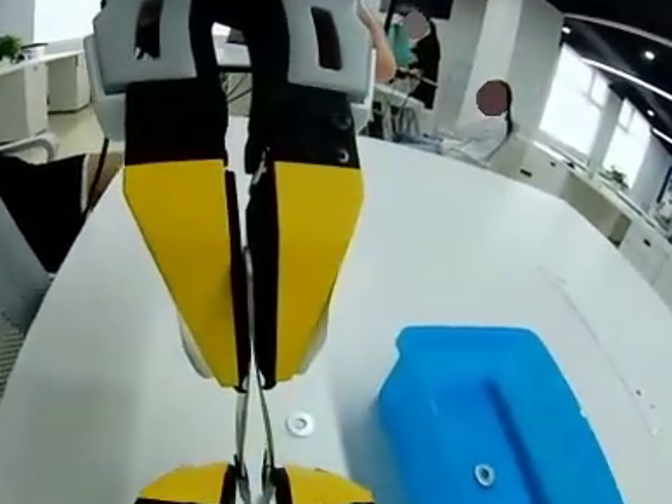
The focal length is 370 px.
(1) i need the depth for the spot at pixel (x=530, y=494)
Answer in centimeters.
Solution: I'd estimate 17.5 cm.
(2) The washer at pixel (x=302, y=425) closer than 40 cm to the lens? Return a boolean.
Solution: true
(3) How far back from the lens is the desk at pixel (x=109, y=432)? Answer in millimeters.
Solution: 143 mm.
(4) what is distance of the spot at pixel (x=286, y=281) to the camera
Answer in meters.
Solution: Approximately 0.073 m.
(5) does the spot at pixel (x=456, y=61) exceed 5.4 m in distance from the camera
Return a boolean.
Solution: false
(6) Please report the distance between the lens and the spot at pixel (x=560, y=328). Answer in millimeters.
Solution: Estimated at 359 mm.
